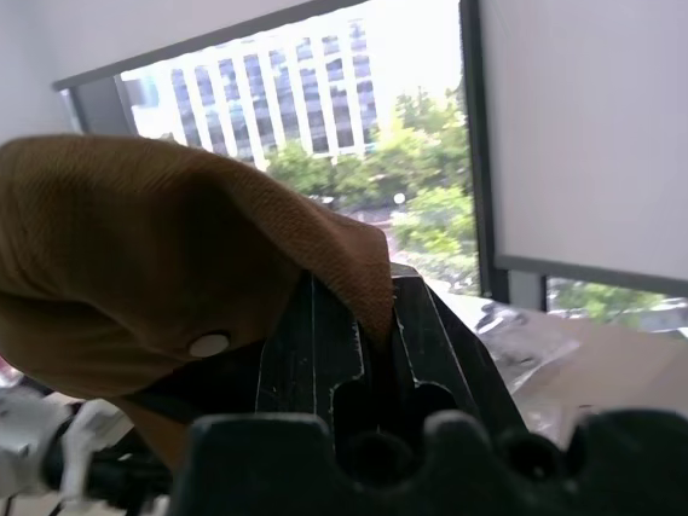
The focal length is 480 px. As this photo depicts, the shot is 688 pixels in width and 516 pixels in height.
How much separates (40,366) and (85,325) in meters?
0.024

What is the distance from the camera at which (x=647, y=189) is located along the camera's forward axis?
0.728 m

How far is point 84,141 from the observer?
83 mm

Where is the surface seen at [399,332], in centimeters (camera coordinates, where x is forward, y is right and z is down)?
(7.1, 0.8, 1.1)

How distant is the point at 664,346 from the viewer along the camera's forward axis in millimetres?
597

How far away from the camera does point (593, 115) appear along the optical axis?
28.98 inches

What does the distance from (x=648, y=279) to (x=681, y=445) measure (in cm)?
85.0

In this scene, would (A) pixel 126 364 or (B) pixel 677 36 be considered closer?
(A) pixel 126 364

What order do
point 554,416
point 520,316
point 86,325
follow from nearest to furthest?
point 86,325
point 554,416
point 520,316

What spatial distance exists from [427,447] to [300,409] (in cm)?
1.7

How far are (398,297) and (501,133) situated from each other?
0.842 m

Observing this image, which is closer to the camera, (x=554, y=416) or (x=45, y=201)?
(x=45, y=201)

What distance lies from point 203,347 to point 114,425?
24.1 centimetres

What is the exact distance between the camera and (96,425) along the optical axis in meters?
0.300

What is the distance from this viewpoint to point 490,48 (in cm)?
80.1

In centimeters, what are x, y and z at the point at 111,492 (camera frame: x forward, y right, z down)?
(29.5, -14.7, 14.9)

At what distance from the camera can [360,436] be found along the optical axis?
6.5 centimetres

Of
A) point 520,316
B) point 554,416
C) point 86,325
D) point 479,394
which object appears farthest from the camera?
point 520,316

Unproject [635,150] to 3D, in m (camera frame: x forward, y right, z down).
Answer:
(0.719, 0.432, -0.160)

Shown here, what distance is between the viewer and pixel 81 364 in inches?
4.34

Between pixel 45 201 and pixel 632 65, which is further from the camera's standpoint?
pixel 632 65

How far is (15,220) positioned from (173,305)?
32 mm

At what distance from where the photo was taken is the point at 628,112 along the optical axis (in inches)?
27.75
